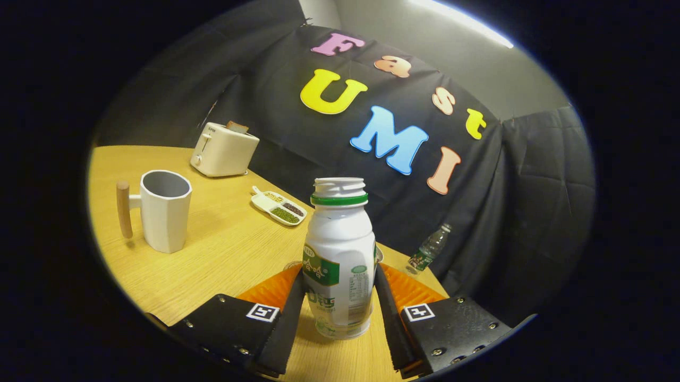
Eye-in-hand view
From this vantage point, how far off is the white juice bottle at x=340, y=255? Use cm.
10.0
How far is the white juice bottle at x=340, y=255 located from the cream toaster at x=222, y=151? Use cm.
60.9
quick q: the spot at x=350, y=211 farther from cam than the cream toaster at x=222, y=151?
No
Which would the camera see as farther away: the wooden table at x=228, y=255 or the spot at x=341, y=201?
wooden table at x=228, y=255
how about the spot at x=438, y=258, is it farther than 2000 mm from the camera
No
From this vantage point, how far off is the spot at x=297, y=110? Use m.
0.881
